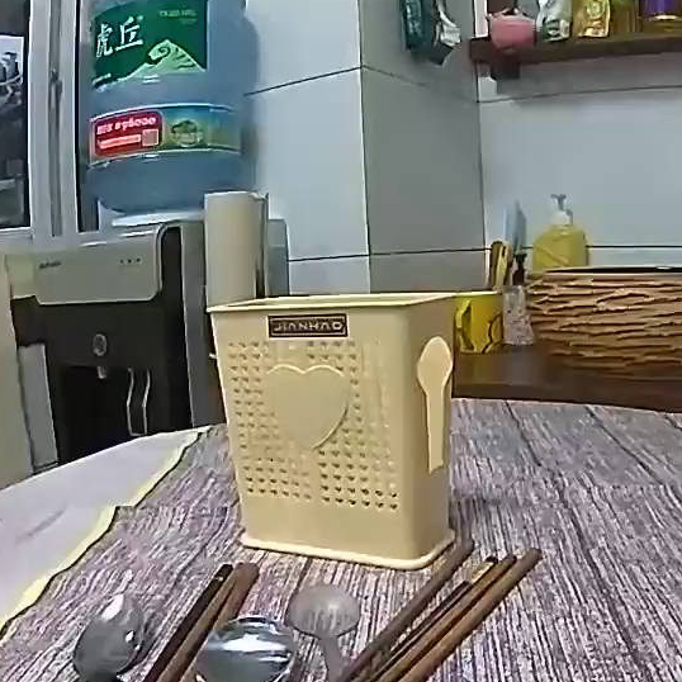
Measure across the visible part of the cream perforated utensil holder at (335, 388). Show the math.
Physical size ≈ 13.8 cm
Edges: (228, 433), (449, 430)
Apparent size = √((449 - 228)² + (433 - 430)²) = 221 px
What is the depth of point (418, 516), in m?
0.451
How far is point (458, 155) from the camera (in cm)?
136.6
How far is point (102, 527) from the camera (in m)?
0.524
